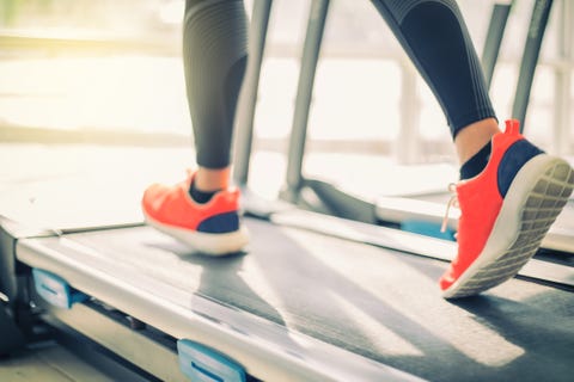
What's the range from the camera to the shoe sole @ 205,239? 1737 mm
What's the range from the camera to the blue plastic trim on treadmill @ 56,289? 1718 mm
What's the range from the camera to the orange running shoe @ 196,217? 1717 mm
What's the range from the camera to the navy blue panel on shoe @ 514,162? 1326 mm
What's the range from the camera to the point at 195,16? 1576 mm
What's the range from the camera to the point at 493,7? 2473 mm
